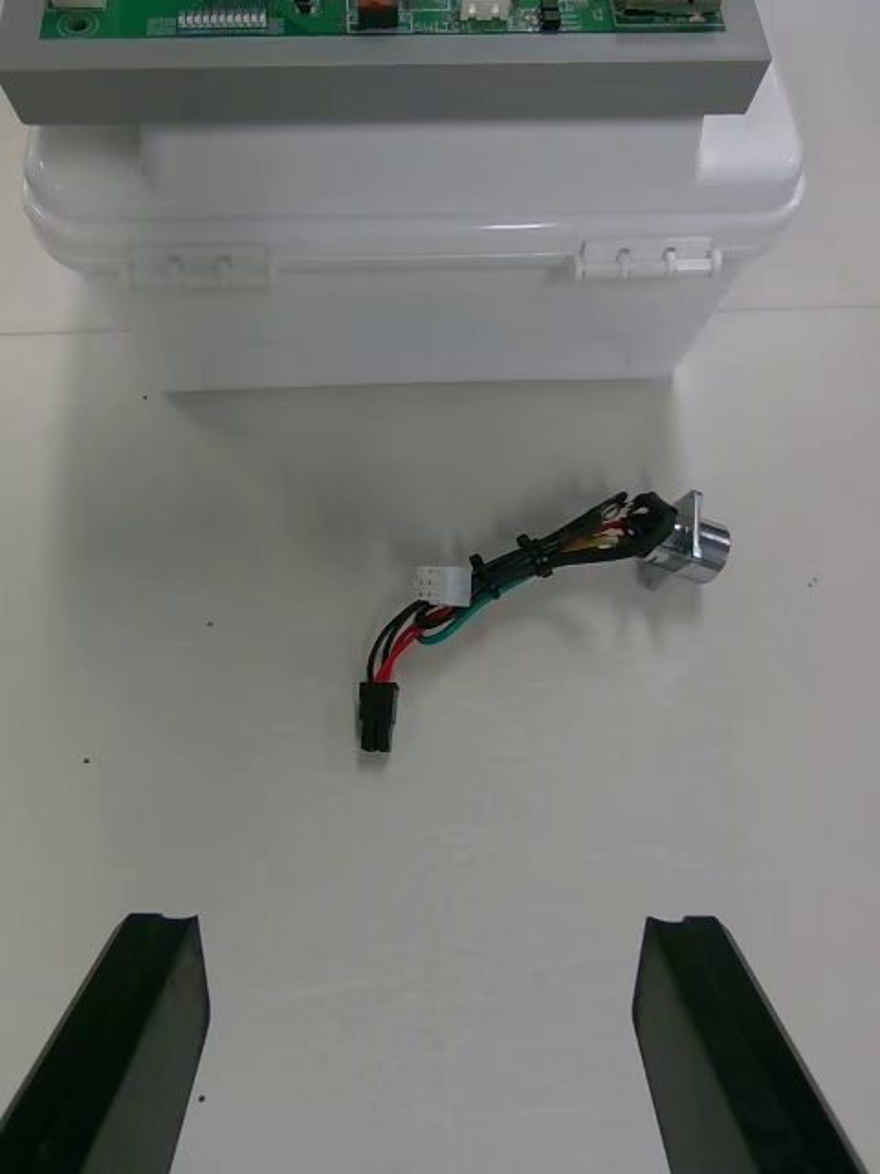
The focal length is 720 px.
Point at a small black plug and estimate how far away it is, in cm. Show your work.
Position in the image: (376, 710)
Edges: (379, 683), (379, 751)
Size in the image = 751 - 683 = 68 px
Actual size ≈ 2.5 cm
Distance from the camera = focal length · actual size / size in the image = 720 · 2.5 / 68 = 26.5 cm
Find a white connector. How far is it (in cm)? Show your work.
Position in the image: (431, 584)
Edges: (442, 567), (442, 604)
Size in the image = 604 - 567 = 37 px
Actual size ≈ 1.3 cm
Distance from the camera = focal length · actual size / size in the image = 720 · 1.3 / 37 = 25.3 cm
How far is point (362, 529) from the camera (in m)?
0.31
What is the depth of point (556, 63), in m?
0.18
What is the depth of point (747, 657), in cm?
29.5
